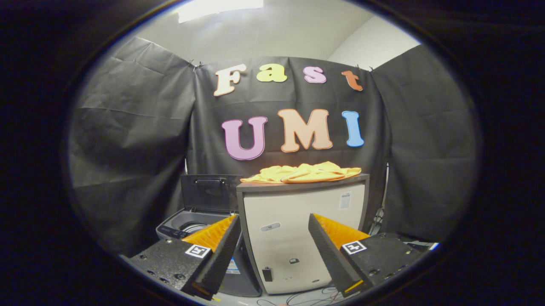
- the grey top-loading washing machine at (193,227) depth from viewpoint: 49.8 cm
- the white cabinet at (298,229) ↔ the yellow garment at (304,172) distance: 19.1 cm
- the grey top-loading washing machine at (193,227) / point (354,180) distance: 69.8 cm
